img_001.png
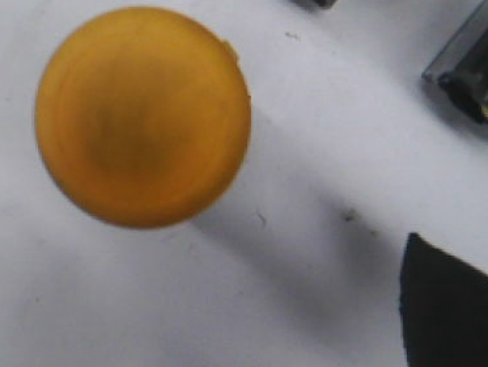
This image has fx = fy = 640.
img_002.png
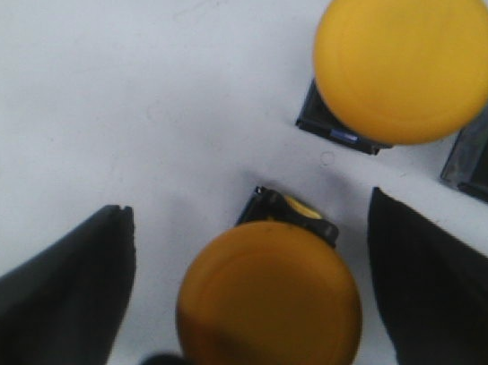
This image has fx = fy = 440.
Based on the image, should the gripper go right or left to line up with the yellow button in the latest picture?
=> right
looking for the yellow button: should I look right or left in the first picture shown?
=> left
